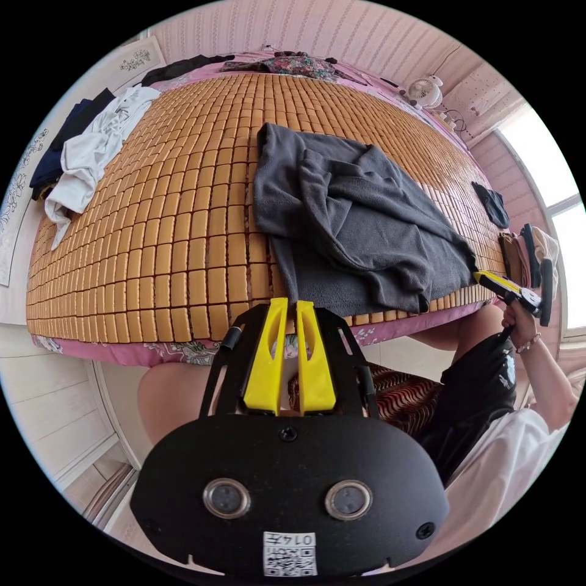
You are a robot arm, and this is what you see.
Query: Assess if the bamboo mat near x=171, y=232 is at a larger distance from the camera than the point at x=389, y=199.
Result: nope
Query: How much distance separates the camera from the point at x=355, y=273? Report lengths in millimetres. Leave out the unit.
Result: 186
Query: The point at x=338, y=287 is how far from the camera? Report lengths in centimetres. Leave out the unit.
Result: 18.4
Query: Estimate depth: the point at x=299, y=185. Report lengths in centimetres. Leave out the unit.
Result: 18.1
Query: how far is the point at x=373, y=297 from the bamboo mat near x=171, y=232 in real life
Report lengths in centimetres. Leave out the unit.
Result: 25.2
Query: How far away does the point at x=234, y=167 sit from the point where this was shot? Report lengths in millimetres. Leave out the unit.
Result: 181
